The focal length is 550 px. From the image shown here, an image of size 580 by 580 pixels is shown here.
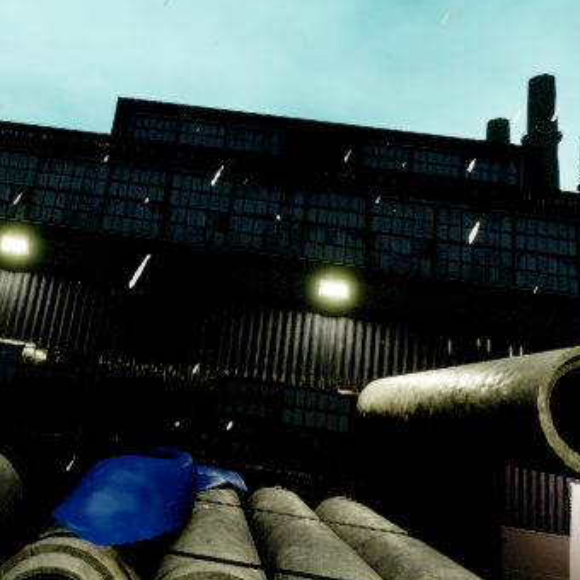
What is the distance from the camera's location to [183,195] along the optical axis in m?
10.4

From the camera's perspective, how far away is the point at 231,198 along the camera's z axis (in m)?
10.5

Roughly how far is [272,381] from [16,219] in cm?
570

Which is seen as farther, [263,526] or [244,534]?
[263,526]

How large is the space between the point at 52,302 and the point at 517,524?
1003cm

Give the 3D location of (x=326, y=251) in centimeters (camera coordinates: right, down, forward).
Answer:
(62, -75, 1056)

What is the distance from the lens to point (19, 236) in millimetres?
9570

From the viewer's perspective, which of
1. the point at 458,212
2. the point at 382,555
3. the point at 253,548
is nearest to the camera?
the point at 253,548

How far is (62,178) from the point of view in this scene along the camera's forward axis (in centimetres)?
1007

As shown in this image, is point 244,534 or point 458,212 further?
point 458,212

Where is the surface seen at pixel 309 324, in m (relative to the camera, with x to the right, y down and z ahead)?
(0.28, 0.60, 10.07)

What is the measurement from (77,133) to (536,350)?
9.32m

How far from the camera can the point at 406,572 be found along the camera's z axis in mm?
5539

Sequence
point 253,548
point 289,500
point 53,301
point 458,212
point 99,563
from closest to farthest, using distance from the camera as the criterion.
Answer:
point 99,563, point 253,548, point 289,500, point 53,301, point 458,212

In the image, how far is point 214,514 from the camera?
578 centimetres

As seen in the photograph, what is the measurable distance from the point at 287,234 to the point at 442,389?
4.81 meters

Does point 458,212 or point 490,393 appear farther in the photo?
point 458,212

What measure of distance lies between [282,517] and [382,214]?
616cm

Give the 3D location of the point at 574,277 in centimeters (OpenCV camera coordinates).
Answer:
(508, -28, 1117)

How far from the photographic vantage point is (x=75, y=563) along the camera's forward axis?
11.9 feet

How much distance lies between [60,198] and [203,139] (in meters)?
4.99

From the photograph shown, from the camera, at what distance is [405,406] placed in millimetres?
7642

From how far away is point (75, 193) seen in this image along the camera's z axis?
1005cm
